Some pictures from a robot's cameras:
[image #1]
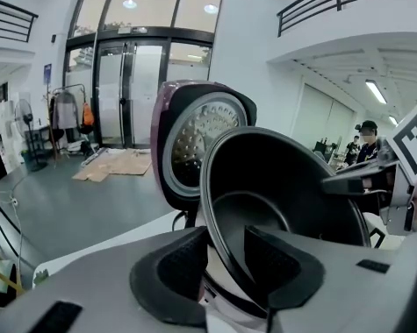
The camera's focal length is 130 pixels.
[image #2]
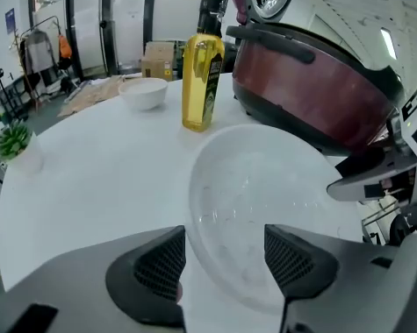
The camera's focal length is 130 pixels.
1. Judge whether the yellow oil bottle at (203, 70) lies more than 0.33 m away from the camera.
No
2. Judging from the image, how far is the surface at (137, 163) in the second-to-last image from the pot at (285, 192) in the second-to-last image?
About 2.68 m
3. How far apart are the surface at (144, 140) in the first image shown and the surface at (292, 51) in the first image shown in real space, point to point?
About 3.45 m
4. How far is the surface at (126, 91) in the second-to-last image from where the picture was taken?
About 2.40 m
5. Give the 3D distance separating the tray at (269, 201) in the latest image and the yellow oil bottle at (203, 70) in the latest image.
About 0.19 m
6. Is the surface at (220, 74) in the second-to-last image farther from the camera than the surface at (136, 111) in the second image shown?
Yes
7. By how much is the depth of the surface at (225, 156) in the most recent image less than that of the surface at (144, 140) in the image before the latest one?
2.79 m
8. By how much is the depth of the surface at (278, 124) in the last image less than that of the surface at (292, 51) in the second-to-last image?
1.27 m
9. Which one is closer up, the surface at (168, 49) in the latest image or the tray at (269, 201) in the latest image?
The tray at (269, 201) in the latest image
